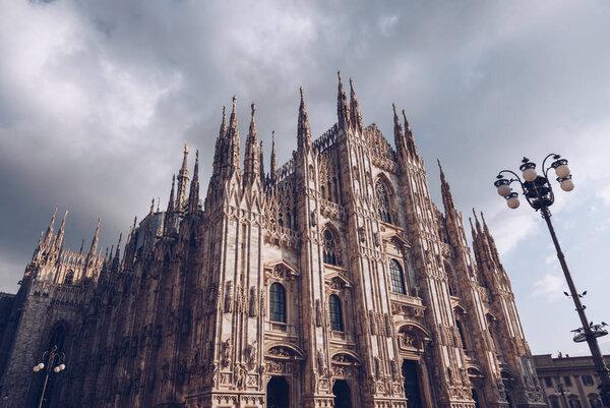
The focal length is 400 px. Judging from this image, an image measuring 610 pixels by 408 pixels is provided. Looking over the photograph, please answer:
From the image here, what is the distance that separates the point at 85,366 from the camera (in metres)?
40.9

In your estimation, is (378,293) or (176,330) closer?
(176,330)

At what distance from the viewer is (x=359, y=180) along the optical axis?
34562mm

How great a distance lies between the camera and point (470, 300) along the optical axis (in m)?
37.1

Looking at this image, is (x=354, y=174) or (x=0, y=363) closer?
(x=354, y=174)

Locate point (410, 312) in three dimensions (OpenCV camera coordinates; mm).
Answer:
(8686, 8980, 32750)

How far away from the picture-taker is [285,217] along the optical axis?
29875 mm

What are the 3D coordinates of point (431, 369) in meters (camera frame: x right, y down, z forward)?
(9.99, 13.08, 31.31)

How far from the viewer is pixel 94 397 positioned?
117 feet

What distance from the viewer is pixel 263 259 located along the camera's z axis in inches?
1038

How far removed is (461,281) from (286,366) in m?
21.9

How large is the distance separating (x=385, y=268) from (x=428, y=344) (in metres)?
7.13

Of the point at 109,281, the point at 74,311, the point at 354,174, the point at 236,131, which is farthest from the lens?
the point at 74,311

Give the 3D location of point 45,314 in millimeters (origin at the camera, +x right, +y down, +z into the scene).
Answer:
(-30956, 13206, 47281)

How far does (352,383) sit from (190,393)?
1093 centimetres

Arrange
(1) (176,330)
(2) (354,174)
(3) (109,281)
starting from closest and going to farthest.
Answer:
1. (1) (176,330)
2. (2) (354,174)
3. (3) (109,281)

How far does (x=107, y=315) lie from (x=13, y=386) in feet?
44.1

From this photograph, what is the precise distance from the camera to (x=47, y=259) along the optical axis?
166ft

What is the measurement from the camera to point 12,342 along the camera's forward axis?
4497 centimetres

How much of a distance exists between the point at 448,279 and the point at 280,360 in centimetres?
2141

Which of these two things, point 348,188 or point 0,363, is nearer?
point 348,188

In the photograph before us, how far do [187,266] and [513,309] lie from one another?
33.3 meters

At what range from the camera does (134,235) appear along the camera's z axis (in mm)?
41062
